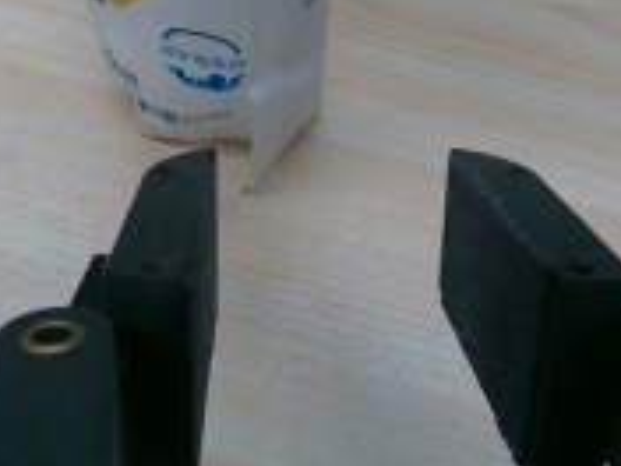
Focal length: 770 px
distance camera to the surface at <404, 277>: 0.172m
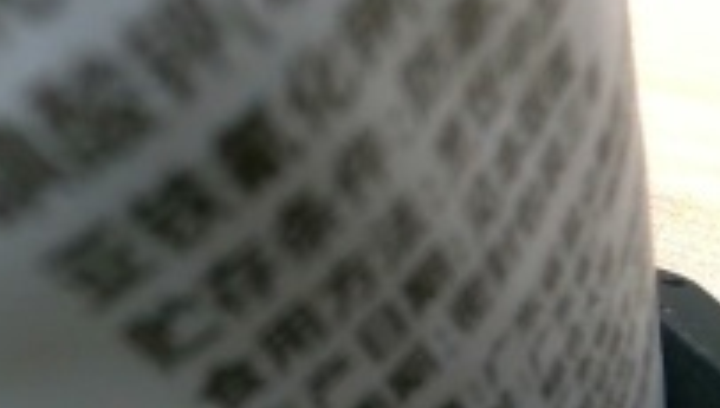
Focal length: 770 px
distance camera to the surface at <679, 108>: 0.139m
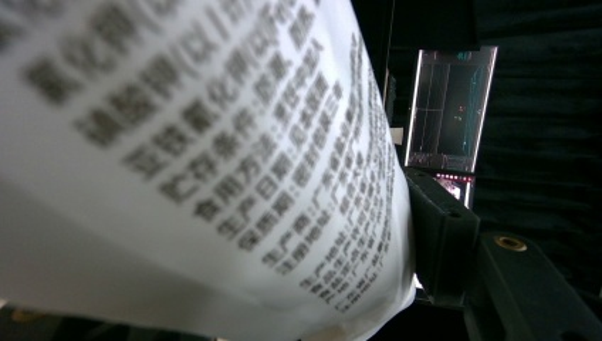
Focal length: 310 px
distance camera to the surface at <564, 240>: 1.985m
